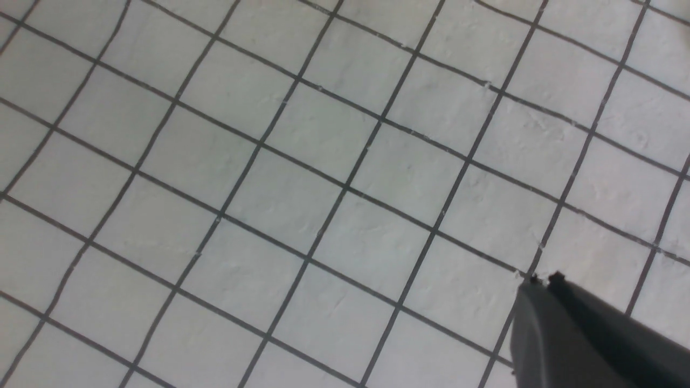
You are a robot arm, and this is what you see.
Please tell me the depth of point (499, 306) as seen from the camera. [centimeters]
around 22.9 cm
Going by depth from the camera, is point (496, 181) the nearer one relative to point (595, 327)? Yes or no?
no
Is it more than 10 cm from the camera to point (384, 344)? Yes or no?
yes
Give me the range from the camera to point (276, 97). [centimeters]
around 25.2 cm
